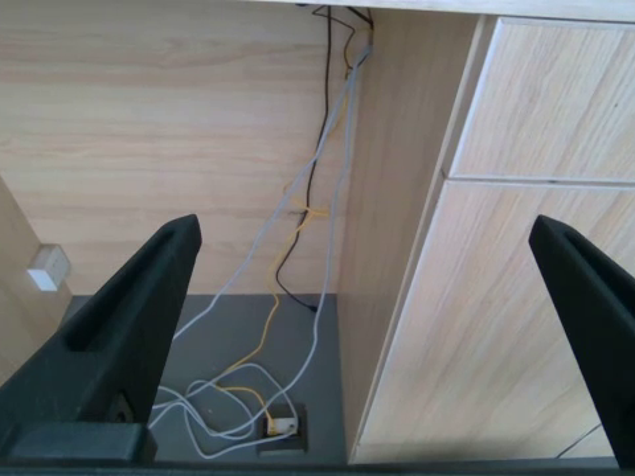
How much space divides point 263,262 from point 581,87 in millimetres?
947

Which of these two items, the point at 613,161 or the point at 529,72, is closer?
the point at 529,72

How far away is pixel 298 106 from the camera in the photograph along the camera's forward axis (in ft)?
2.811

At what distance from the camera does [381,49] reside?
0.631m

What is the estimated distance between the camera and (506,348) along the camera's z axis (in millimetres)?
552

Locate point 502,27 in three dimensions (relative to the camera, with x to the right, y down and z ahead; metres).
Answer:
(0.112, -0.127, 0.268)

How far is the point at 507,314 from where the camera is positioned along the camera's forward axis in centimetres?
49.4

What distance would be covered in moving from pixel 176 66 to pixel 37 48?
22.8 cm

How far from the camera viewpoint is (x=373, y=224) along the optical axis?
0.658m

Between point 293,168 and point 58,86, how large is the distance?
45.3 cm

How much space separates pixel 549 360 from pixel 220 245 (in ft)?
2.596

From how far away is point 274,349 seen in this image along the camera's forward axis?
1.144 metres

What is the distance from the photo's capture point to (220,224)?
1.073m

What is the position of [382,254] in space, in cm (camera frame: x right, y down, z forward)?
(8.9, 2.4, 59.5)

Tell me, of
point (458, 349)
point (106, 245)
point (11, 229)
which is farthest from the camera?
point (106, 245)

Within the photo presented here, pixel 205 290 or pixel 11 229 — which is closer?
pixel 11 229

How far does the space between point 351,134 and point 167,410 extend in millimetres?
756

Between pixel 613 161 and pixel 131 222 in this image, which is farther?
pixel 131 222

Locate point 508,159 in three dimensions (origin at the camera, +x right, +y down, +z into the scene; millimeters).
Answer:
(147, -60, 339)

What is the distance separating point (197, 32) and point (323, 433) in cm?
86.5

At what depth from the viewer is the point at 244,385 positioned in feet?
3.566

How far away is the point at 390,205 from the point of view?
0.540 meters

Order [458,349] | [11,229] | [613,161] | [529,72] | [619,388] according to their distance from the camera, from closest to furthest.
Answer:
[619,388]
[529,72]
[613,161]
[458,349]
[11,229]
